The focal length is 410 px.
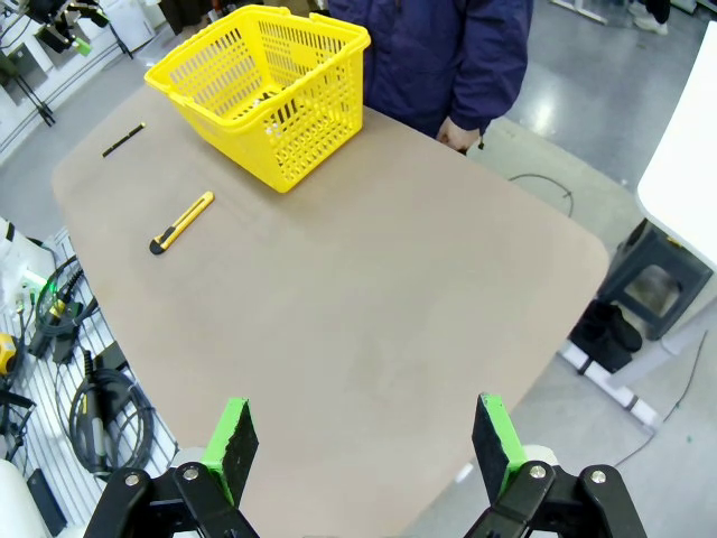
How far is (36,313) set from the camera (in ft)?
2.58

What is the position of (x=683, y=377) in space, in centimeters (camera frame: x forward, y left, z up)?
(115.1, -121.6, -36.1)

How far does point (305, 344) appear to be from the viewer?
0.51 metres

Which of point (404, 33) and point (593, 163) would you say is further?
point (593, 163)

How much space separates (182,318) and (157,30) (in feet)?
13.47

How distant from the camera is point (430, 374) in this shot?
0.47 metres

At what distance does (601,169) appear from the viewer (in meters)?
1.65

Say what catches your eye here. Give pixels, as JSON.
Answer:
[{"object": "basket", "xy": [270, 91]}]

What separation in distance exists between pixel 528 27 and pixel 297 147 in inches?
18.91

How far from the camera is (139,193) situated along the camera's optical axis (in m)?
0.72

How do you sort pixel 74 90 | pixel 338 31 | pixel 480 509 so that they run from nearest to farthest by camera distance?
pixel 338 31 < pixel 480 509 < pixel 74 90

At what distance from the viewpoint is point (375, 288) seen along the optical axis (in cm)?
53.3

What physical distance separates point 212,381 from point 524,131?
6.141 ft

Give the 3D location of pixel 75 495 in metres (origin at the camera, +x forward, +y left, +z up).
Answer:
(0.601, 0.577, -0.438)

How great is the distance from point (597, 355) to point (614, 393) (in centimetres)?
14.7

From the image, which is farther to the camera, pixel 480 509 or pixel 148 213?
pixel 480 509

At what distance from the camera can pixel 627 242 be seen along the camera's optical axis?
4.520 ft

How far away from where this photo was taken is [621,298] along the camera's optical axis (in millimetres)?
1266
